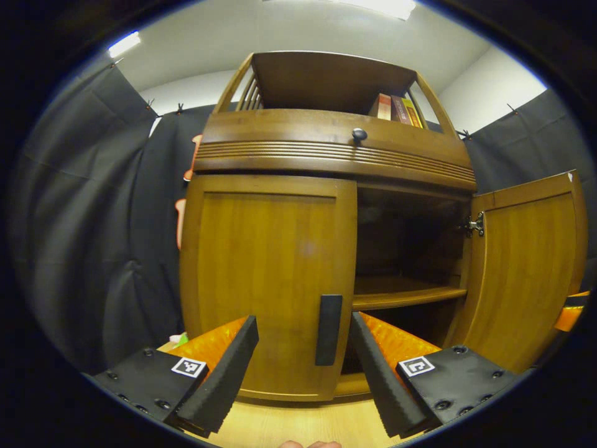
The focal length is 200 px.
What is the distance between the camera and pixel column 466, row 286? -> ~11.3 inches
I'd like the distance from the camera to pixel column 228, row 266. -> ~11.1 inches
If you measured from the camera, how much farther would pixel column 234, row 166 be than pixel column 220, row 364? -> ~8.9 inches
